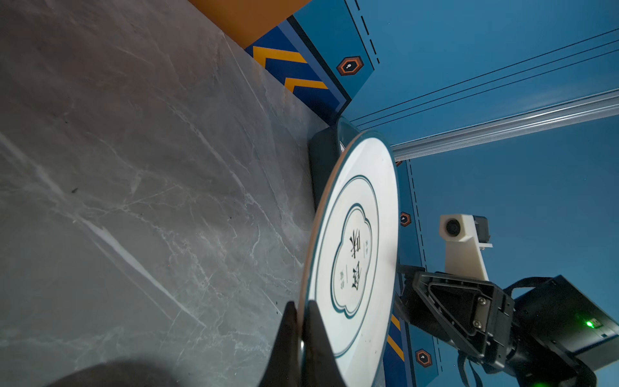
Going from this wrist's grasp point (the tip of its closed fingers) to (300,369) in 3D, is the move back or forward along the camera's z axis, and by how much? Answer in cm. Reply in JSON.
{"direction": "back", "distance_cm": 3.3}

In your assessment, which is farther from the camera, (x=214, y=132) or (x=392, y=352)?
(x=392, y=352)

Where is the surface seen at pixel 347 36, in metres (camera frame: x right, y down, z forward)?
(0.067, -0.215, 0.324)

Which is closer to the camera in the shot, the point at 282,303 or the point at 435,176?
the point at 282,303

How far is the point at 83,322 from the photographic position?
5.49 inches

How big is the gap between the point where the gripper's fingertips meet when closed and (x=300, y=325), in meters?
0.019

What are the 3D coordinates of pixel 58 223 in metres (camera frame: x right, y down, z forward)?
(-0.154, 0.020, 0.136)

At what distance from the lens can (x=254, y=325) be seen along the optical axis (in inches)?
10.12

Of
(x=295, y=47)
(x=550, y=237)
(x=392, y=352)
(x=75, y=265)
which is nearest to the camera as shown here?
(x=75, y=265)

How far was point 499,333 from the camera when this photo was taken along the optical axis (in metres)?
0.205

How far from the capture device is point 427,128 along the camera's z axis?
2.089ft

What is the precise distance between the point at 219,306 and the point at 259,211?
112 mm

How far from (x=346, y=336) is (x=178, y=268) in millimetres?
151

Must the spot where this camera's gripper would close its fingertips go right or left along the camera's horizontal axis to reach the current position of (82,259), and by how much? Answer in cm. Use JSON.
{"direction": "left", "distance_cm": 14.6}

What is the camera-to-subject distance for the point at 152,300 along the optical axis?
0.570 ft

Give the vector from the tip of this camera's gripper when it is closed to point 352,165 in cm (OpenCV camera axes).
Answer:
(3.0, -6.4, 3.5)

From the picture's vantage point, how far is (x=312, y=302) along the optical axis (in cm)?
9.0

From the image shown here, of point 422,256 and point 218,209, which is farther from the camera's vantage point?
point 422,256

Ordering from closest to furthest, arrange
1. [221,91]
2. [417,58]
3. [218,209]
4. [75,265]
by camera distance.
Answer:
[75,265]
[218,209]
[221,91]
[417,58]

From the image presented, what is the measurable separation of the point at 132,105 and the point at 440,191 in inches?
30.62

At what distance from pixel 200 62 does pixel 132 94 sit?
9.0 centimetres

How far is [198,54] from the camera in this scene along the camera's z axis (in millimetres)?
243

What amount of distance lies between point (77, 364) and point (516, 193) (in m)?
0.875

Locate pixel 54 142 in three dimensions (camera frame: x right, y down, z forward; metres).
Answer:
(-0.160, -0.029, 0.139)

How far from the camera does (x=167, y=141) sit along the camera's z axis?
201 millimetres

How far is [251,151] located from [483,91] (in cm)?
53.0

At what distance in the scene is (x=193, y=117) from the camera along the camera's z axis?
0.747 ft
